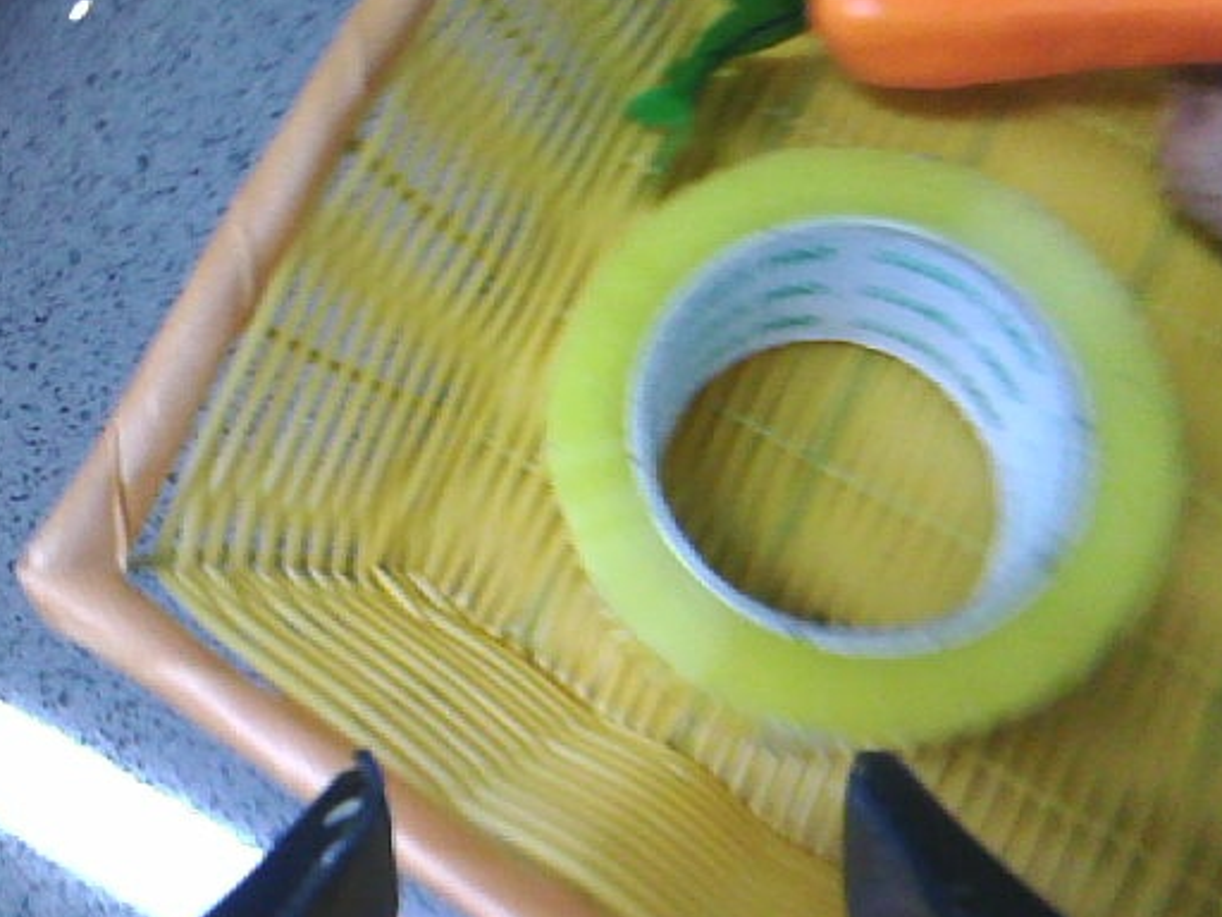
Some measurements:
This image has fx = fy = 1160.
- In this wrist photo, which way must the tape be shifted sideways to sit at the horizontal centre?
- Left
- To place the yellow basket at <337, 392> at the tape, which direction across the image would it travel, left or right?
- Right
- Given a 62 mm finger opening, is the tape too wide?
- Yes
